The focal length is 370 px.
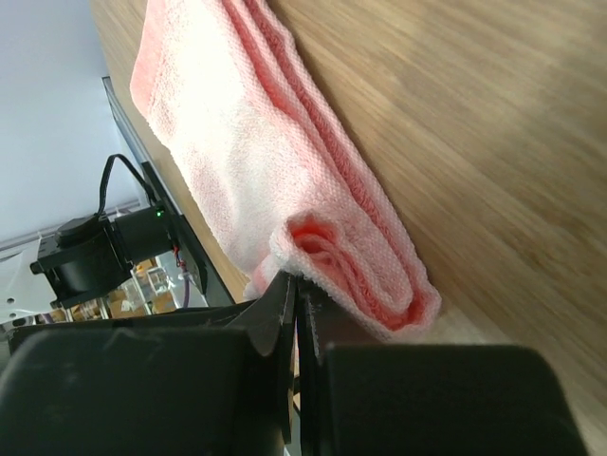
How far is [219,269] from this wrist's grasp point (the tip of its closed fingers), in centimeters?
24.4

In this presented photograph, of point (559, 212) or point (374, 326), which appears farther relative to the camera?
point (374, 326)

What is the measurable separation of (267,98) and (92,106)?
24.65 inches

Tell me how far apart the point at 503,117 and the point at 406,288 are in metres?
0.06

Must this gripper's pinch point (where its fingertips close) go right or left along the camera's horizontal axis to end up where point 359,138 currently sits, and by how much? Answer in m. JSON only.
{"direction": "right", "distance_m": 0.020}

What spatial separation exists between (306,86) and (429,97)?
0.05m

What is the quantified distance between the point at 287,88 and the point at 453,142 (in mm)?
62

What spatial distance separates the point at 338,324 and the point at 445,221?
4.2 centimetres

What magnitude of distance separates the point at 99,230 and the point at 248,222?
0.30 meters

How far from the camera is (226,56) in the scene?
0.469 feet

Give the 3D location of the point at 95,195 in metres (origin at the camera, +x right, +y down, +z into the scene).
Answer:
(-0.427, -0.066, 0.751)

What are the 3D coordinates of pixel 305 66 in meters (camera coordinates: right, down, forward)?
(0.000, -0.056, 0.128)

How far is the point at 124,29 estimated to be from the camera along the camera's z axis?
347 mm

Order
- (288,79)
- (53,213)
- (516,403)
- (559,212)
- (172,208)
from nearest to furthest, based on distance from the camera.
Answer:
(516,403), (559,212), (288,79), (172,208), (53,213)

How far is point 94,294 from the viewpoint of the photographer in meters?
0.41

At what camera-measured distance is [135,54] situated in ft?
1.14

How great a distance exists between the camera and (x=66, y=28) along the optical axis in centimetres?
53.0

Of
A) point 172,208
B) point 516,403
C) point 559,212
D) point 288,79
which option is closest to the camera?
point 516,403

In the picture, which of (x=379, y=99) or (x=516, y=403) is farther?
(x=379, y=99)

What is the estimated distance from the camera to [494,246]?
0.09 m

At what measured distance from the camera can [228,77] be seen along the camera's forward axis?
0.15 metres

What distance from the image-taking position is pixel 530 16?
6.6 centimetres

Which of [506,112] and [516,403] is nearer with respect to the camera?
[516,403]

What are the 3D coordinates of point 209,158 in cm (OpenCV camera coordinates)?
(-5.1, -3.7, 19.6)

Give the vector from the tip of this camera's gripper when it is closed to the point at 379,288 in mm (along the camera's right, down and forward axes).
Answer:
(26, 0, -36)

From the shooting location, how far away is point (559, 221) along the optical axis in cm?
7.5

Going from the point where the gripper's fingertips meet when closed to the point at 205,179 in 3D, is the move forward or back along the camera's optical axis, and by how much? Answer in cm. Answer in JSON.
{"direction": "forward", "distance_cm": 5.5}
